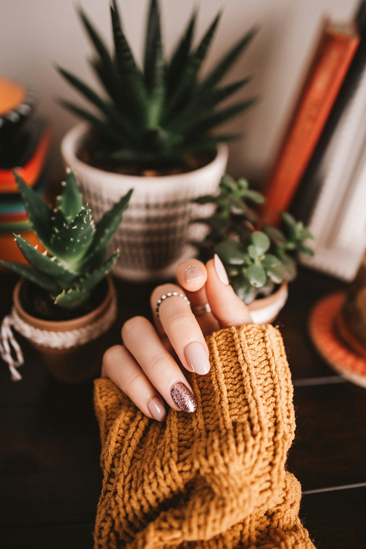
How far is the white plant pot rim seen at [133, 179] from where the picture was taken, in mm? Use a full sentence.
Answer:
The distance between the lens and the white plant pot rim seen at [133, 179] is 320 mm.
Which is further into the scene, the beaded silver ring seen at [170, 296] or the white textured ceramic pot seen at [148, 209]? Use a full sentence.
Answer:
Between the beaded silver ring seen at [170, 296] and the white textured ceramic pot seen at [148, 209], the greater distance from the camera belongs to the white textured ceramic pot.
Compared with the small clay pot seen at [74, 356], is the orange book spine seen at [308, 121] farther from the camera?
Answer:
yes
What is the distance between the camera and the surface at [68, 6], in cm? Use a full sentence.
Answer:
In this image, the depth of the surface at [68, 6] is roughly 38.3 cm.
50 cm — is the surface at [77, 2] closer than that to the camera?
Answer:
yes
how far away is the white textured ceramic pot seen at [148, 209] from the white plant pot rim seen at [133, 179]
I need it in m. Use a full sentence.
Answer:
A string stretched from the white plant pot rim seen at [133, 179] to the white textured ceramic pot seen at [148, 209] would measure 0.028 m.
